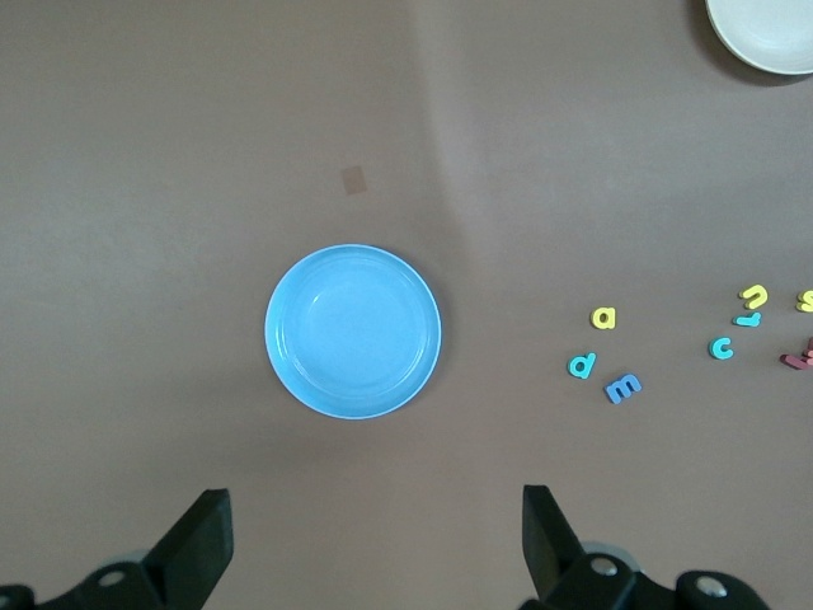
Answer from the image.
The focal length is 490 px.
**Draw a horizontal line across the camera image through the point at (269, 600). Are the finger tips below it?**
No.

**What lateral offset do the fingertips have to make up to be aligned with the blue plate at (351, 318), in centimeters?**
My estimate is 5.9 cm left.

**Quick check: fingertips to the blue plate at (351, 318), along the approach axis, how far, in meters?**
About 0.409 m.

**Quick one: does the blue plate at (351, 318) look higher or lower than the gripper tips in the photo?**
The blue plate at (351, 318) is higher in the photo.

